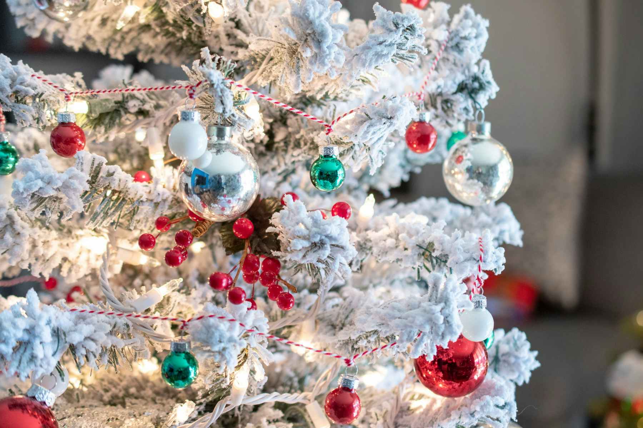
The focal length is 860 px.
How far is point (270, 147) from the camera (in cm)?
79.2
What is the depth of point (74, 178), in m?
0.642
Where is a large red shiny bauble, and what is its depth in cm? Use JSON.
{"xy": [454, 368], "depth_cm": 70.1}
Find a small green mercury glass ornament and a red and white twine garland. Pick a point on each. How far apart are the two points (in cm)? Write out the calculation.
Small green mercury glass ornament: at (179, 366), depth ~ 64.1 cm
Red and white twine garland: at (234, 84), depth ~ 65.5 cm
Difference across the image ~ 21.6 cm
Depth difference = 65.5 - 64.1 = 1.4 cm
Distance = sqrt(difference across the image**2 + depth difference**2) = sqrt(21.6**2 + 1.4**2) = 21.6 cm
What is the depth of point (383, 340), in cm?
68.6
